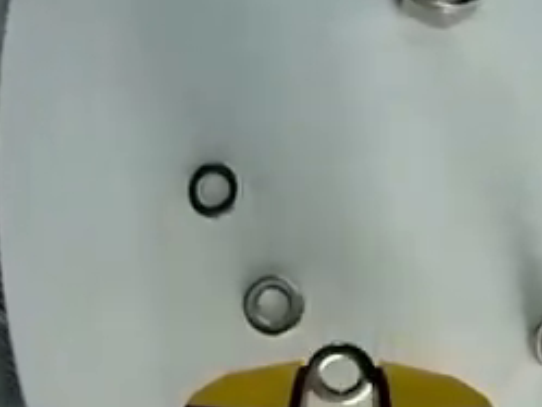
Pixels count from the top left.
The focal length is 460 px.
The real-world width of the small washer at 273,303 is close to 1.8 centimeters.
